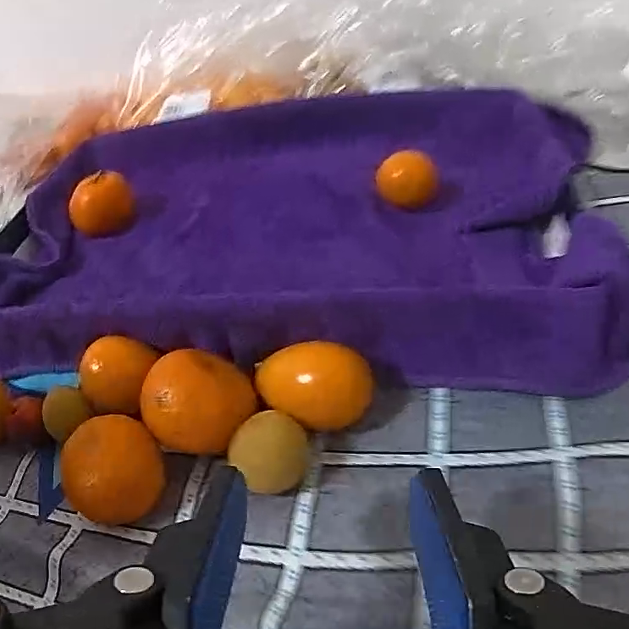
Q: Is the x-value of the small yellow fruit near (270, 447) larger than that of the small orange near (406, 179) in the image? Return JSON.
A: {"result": "no"}
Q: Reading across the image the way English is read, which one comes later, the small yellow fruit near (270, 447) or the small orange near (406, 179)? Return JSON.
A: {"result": "the small orange"}
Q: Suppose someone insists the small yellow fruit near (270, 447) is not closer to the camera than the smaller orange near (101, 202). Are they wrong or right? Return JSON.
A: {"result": "wrong"}
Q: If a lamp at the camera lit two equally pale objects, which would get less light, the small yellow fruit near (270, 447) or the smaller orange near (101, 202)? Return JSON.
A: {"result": "the smaller orange"}
